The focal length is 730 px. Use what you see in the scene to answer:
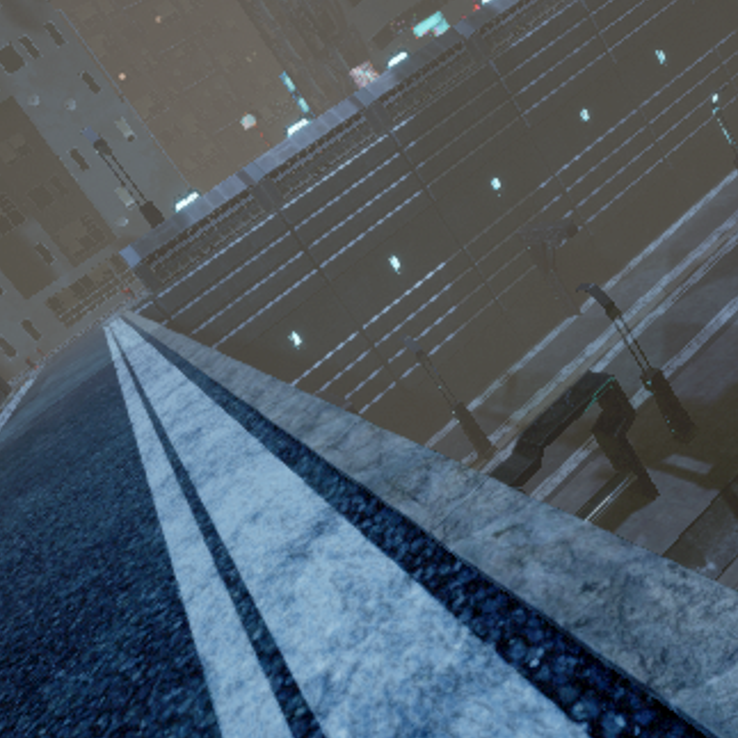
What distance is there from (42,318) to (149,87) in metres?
31.1

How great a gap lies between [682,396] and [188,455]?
72.8 feet

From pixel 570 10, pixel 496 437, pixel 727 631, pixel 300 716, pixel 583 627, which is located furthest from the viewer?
pixel 570 10

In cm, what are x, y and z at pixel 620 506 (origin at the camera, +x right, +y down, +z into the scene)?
(734, 390, 2146)

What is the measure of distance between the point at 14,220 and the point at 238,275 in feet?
61.5

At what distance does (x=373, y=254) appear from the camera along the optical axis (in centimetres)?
3108

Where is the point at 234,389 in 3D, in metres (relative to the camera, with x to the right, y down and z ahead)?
(-1.05, 0.14, 5.80)

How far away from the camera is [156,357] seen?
427 inches

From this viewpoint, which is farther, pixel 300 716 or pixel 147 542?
pixel 147 542

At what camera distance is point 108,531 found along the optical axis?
4.67 meters

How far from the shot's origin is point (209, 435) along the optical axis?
5185 millimetres

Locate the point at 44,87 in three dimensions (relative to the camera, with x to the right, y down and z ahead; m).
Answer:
(-17.33, -15.17, 38.54)

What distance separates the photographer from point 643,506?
68.4ft

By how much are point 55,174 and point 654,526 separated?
1522 inches

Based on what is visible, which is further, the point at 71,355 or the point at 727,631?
the point at 71,355

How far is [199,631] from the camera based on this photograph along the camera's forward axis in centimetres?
283

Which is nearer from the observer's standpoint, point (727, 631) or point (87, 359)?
point (727, 631)

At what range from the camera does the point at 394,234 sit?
31.1 m

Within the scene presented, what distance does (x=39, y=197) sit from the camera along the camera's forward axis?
43.2 metres

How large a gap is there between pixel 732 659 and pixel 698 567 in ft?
64.2

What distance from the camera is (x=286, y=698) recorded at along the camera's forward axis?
2.18 meters

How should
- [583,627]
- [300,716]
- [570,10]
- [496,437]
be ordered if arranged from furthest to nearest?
1. [570,10]
2. [496,437]
3. [300,716]
4. [583,627]

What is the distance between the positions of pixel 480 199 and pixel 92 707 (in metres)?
31.7
